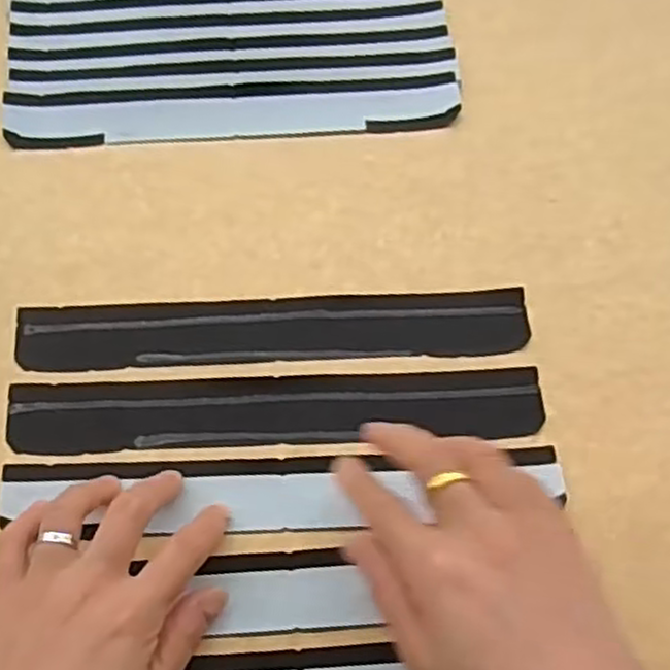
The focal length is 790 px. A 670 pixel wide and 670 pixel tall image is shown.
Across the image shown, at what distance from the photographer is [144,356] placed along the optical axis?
0.395 m

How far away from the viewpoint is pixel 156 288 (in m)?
0.415

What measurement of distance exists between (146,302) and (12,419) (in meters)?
0.090

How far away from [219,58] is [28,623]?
1.124 feet

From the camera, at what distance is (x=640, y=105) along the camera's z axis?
49.3cm

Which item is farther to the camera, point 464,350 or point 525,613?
point 464,350

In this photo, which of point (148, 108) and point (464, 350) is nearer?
point (464, 350)

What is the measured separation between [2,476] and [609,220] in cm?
34.4

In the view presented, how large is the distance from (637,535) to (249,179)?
272mm

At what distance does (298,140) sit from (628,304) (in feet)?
0.659

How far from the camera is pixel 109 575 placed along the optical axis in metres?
0.300

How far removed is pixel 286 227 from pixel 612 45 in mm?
238

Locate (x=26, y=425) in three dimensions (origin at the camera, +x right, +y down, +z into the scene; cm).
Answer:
(-15.0, 4.4, 37.2)

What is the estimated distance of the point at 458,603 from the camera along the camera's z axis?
0.272m

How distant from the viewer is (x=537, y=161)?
0.469 metres

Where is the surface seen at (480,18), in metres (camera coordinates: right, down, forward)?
(0.087, -0.190, 0.511)

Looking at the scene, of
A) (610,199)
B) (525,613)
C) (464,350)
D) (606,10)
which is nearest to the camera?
(525,613)

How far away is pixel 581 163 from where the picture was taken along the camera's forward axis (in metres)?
0.470

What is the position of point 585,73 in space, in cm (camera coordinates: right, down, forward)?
(14.7, -15.3, 50.1)

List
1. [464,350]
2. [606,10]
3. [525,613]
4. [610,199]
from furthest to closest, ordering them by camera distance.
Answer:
[606,10] → [610,199] → [464,350] → [525,613]

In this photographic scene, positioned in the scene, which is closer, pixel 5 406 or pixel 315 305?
pixel 5 406

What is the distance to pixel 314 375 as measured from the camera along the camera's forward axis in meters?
0.401

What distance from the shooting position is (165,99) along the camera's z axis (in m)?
0.471
